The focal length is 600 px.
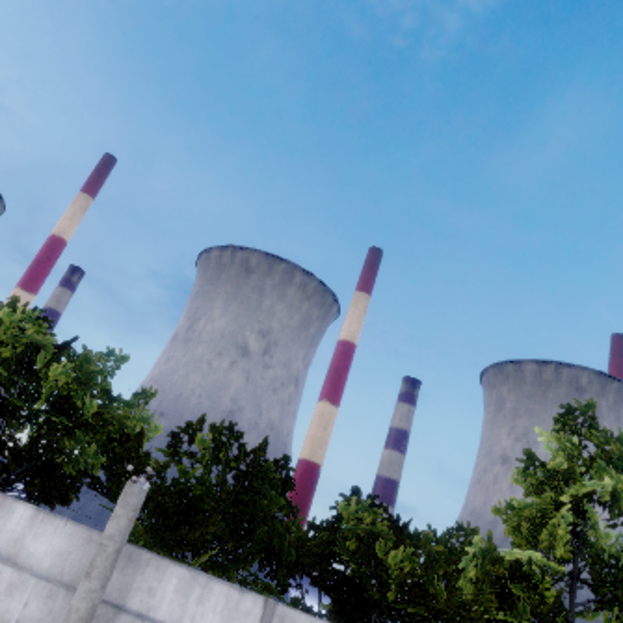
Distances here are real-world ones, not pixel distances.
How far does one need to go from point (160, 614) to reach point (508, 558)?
8010 millimetres

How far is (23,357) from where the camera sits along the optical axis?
17.2m

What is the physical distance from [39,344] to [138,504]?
23.7 feet

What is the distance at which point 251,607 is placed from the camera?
10937 mm

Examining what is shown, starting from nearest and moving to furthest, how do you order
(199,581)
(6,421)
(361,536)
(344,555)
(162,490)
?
1. (199,581)
2. (162,490)
3. (344,555)
4. (361,536)
5. (6,421)

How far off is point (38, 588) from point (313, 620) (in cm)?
474

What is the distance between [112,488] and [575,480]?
38.0 ft

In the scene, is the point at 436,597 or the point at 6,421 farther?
the point at 6,421

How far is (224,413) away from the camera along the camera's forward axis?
77.8 metres

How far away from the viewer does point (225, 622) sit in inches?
425

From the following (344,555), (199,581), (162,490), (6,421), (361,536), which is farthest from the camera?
(6,421)

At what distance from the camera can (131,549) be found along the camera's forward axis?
36.2 ft

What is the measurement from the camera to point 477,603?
553 inches

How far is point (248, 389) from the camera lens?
8069 centimetres

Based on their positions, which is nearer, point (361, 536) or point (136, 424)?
point (361, 536)

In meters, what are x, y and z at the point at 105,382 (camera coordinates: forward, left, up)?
(19.60, 6.77, -2.23)

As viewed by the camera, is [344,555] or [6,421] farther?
[6,421]

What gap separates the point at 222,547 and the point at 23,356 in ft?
25.2

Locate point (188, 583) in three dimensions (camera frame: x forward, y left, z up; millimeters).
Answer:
(10946, 2172, -4663)

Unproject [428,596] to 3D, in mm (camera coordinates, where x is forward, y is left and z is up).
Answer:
(13820, -2497, -6080)

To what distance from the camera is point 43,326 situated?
16749 mm

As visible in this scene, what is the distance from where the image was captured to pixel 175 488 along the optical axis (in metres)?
13.7

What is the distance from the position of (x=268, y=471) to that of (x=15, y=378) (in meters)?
7.18
